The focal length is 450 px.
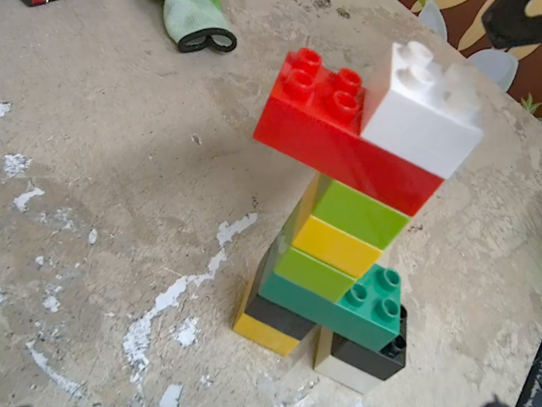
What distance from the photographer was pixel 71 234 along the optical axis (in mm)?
235

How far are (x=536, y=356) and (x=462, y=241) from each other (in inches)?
3.45

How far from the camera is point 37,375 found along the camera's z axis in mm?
195

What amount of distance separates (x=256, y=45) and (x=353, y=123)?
0.28m

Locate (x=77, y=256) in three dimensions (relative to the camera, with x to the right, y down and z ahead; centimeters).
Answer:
(-9.9, 2.5, 23.0)

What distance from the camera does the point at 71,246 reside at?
0.759 ft

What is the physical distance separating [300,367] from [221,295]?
0.06 meters

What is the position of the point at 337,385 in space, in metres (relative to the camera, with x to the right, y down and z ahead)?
(0.036, 0.091, 0.248)

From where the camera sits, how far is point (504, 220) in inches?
15.67

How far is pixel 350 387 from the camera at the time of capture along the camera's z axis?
0.25 metres

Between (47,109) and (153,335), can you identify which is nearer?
(153,335)

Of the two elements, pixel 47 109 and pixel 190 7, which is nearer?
pixel 47 109

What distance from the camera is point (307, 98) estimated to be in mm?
145

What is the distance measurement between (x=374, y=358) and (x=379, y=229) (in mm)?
83

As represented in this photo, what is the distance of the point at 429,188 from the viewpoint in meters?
0.15

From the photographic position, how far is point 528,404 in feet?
0.95
